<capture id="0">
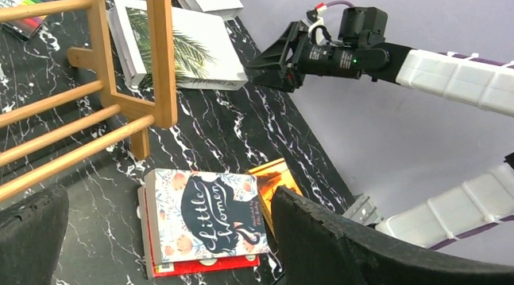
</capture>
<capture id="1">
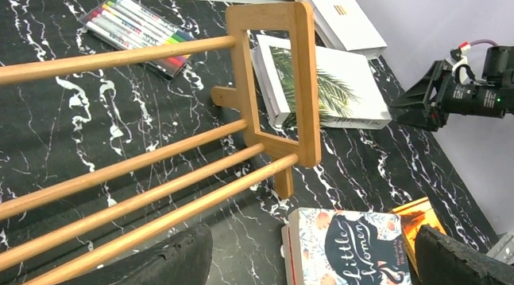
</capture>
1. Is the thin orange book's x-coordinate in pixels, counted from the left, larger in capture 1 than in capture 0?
yes
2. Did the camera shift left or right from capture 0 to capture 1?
left
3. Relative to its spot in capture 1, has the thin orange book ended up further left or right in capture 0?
left
